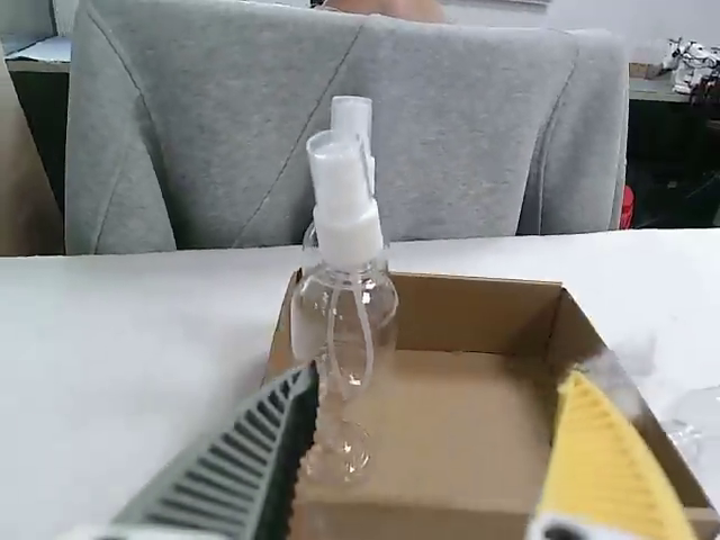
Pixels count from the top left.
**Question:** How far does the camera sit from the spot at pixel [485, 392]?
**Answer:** 29.1 cm.

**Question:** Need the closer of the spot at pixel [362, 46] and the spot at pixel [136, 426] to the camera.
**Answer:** The spot at pixel [136, 426].

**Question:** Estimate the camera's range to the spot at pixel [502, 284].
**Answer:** 30.0 cm.

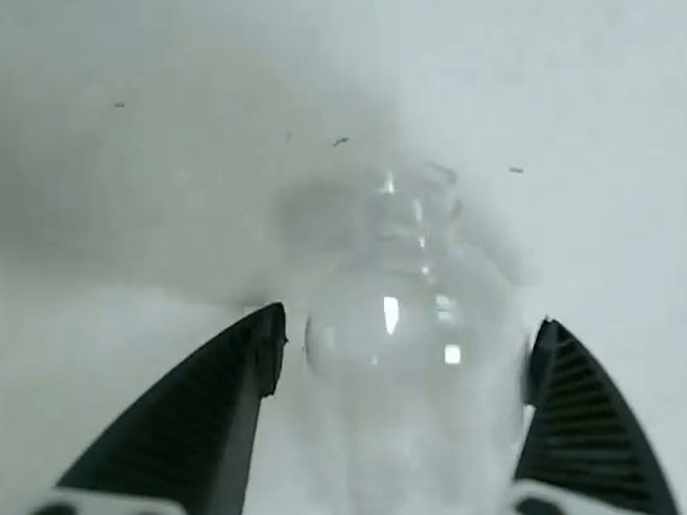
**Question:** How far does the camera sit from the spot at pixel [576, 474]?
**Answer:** 8.4 cm.

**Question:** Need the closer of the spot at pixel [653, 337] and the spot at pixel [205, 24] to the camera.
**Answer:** The spot at pixel [205, 24].

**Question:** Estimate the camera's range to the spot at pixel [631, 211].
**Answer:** 13.2 cm.

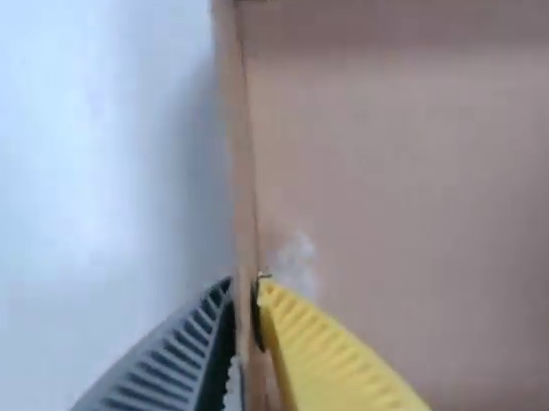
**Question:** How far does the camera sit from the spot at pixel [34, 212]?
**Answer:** 19.1 cm.

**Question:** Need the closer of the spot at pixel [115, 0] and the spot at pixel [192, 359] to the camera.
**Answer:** The spot at pixel [192, 359].

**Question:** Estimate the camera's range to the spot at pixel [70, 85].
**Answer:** 19.6 cm.

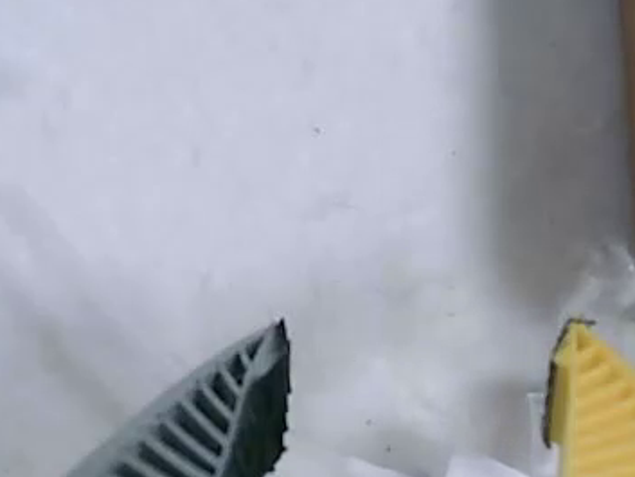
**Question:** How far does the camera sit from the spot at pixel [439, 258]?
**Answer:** 21.7 cm.

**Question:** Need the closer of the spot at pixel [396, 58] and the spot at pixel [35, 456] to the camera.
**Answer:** The spot at pixel [35, 456].

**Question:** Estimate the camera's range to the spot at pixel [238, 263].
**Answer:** 22.0 cm.

